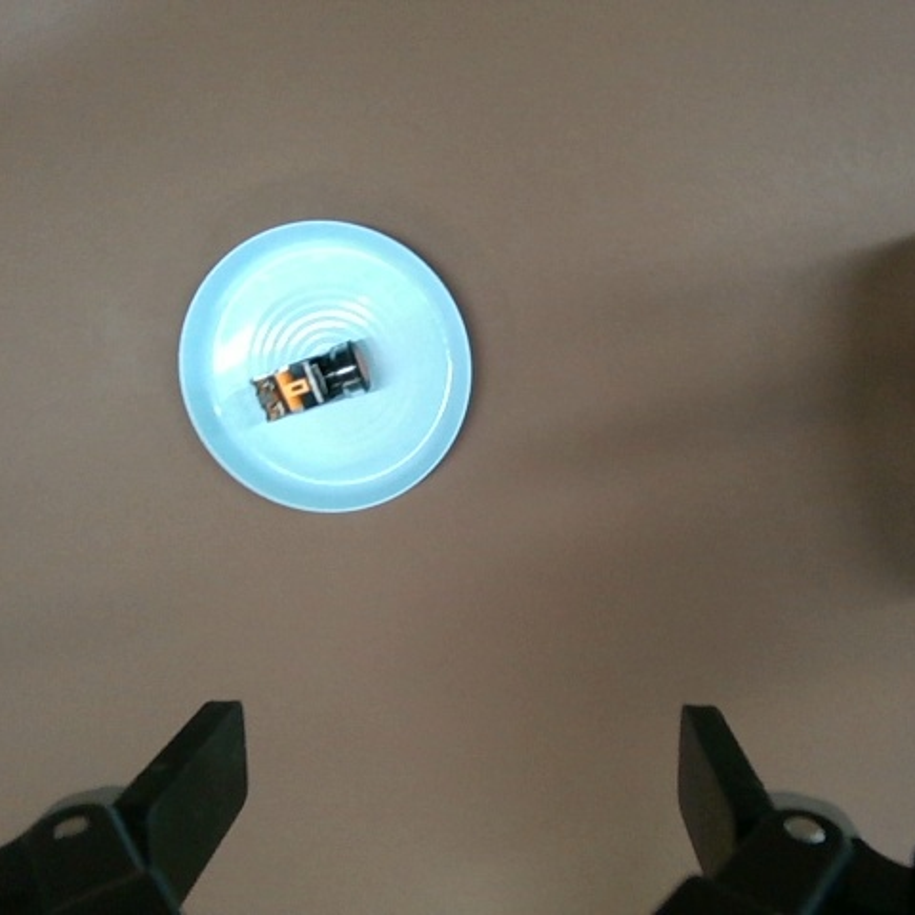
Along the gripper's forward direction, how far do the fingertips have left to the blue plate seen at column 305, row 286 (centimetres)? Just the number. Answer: 32.4
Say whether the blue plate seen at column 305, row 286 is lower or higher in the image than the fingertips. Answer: higher
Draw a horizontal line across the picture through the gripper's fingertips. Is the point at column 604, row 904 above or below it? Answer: below
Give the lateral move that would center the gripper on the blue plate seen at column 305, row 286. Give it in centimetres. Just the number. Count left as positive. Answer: 12.1
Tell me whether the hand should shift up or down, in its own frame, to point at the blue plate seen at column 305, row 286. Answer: up
